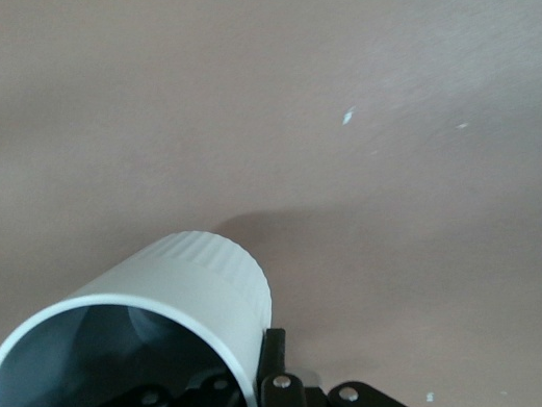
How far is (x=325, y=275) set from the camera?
241 mm

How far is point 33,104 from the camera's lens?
24.6 centimetres

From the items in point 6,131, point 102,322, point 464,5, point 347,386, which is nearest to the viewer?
point 347,386

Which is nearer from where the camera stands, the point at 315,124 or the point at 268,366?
the point at 268,366

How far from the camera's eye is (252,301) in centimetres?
15.6

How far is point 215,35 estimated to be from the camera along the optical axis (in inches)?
9.10

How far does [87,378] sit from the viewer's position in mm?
168

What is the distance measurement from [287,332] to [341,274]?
0.161ft

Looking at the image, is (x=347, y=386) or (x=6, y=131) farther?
(x=6, y=131)

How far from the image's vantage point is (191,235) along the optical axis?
0.185m

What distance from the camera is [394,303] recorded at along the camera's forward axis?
239 mm

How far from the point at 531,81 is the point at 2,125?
31.2 cm

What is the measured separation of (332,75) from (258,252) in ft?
0.367

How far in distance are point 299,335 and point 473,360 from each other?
10.7 centimetres

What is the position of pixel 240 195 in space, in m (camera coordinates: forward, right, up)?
(0.240, -0.018, 0.005)

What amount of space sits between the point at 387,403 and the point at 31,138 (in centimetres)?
24.6

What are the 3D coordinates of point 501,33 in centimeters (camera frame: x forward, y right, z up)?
(21.8, 12.9, 9.5)

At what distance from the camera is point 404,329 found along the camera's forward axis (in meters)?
0.240

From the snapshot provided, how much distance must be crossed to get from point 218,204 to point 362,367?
0.133 metres

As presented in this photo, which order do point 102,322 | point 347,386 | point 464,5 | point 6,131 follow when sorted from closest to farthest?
point 347,386 → point 102,322 → point 464,5 → point 6,131

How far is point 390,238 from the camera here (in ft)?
0.771

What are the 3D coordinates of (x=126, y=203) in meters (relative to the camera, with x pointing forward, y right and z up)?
(0.247, -0.087, 0.000)

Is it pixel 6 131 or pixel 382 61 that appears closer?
pixel 382 61
